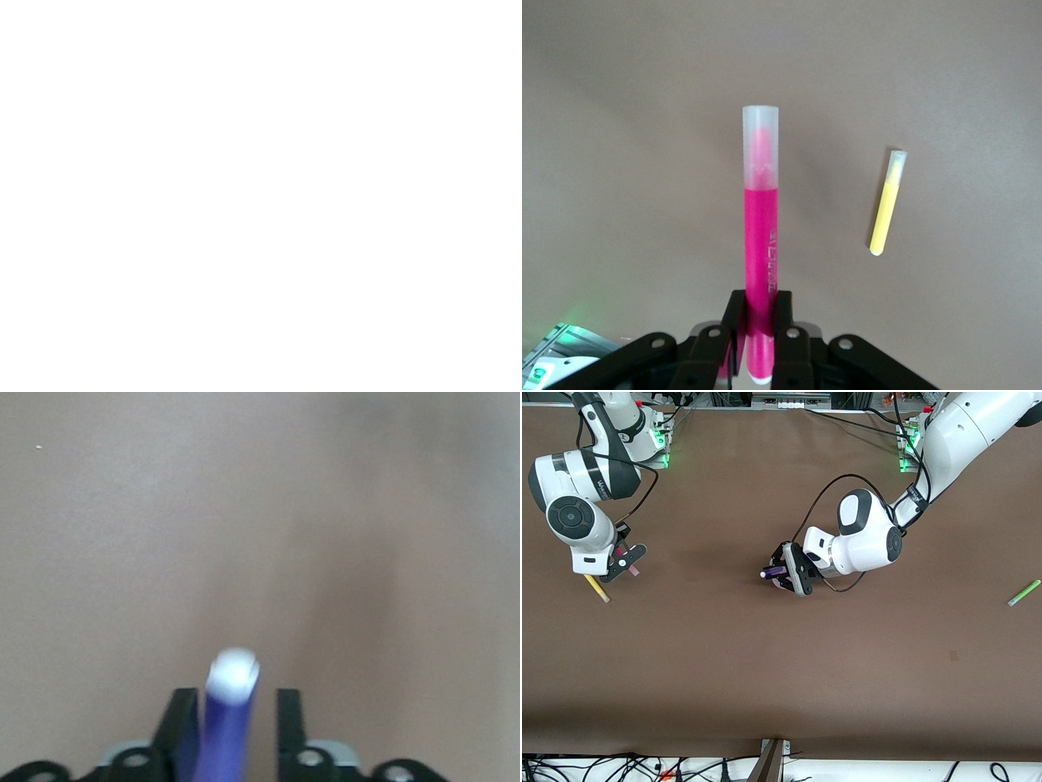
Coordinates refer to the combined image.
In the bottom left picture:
Q1. For a straight-on approach to the purple pen @ (x=227, y=745), what lateral and vertical repositioning does the gripper need first?
A1. 4 mm to the left and 15 mm down

Q2. Estimate how much forward motion is left before the fingertips draw level with the purple pen @ (x=227, y=745).
A2. 11 mm

